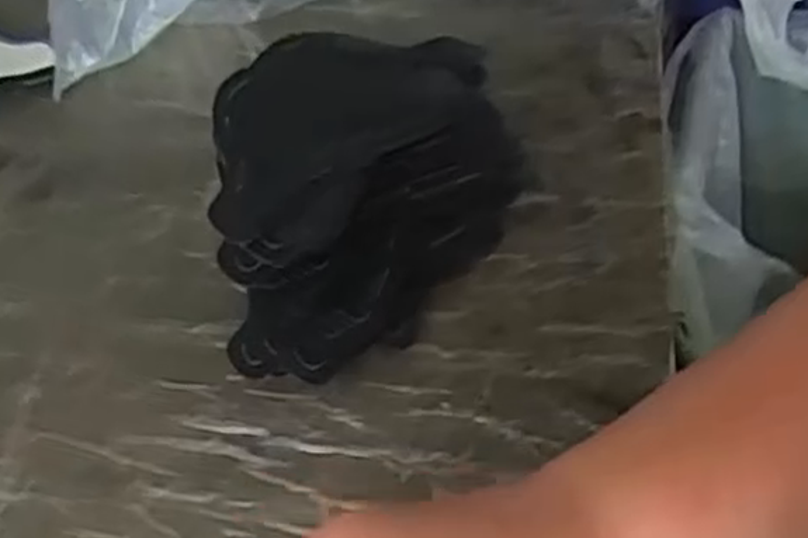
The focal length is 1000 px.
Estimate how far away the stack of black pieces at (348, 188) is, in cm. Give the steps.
Edges: (321, 33), (321, 384)
Real size ≈ 17.6 cm
Apparent size = 384 − 33 = 351 px
Distance from the camera = focal length × real size / apparent size = 1000 × 17.6 / 351 = 50.1 cm
